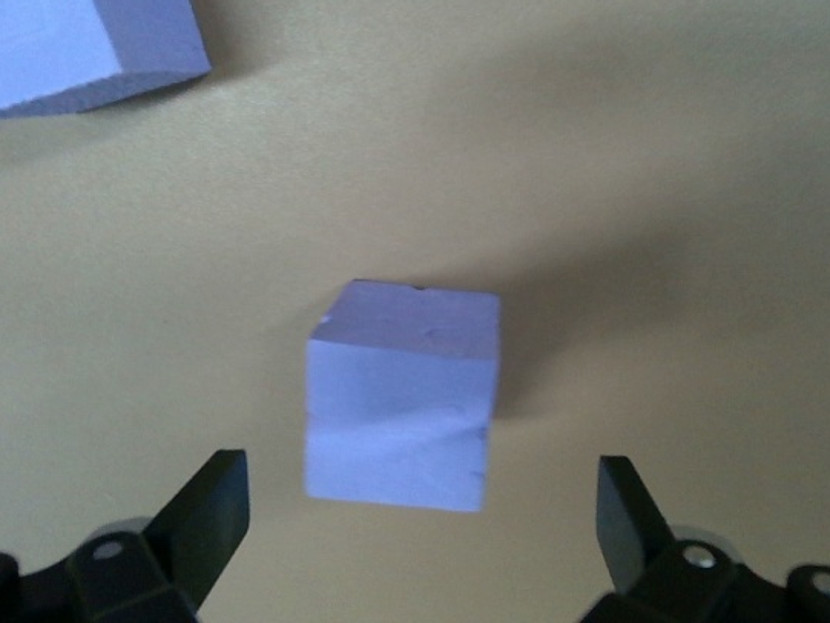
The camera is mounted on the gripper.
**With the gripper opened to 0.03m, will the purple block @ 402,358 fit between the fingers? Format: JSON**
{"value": false}

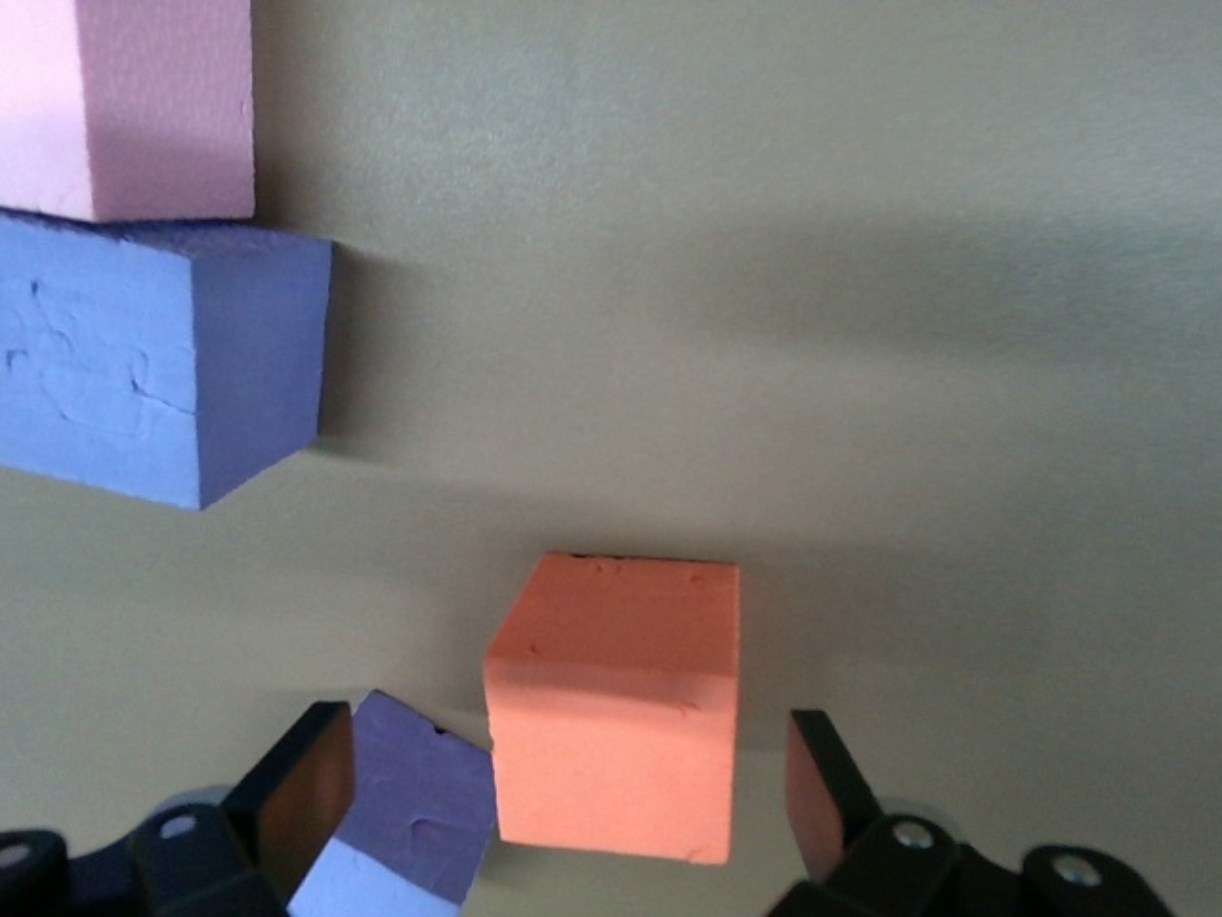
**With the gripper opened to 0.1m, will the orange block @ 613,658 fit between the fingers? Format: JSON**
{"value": true}

